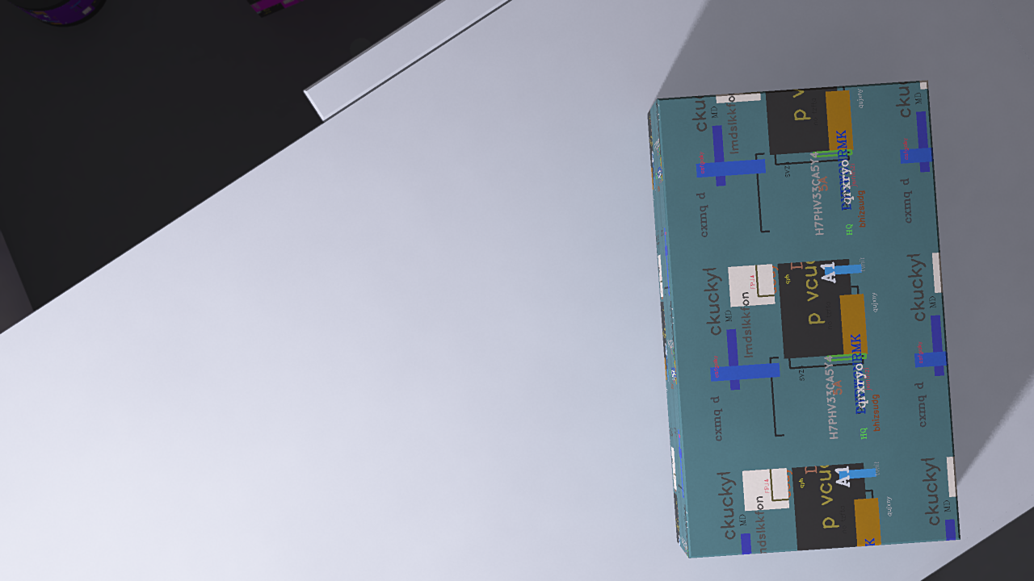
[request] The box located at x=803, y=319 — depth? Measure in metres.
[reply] 0.837 m.
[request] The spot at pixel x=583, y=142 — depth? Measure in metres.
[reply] 0.902 m.
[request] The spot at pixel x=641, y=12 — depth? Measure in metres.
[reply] 0.903 m.
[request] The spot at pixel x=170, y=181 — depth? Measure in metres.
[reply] 1.509 m.
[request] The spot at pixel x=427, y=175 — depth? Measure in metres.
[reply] 0.902 m.
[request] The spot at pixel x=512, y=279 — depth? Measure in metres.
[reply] 0.902 m.
